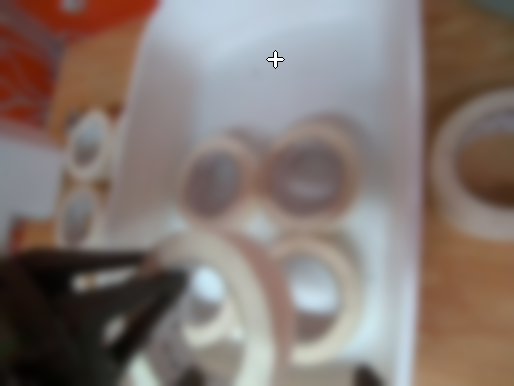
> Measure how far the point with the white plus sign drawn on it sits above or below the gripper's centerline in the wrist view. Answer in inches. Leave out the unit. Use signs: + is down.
-4.7
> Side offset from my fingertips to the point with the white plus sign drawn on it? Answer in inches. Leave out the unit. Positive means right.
-0.2
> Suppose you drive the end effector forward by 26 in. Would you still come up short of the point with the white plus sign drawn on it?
Nope.
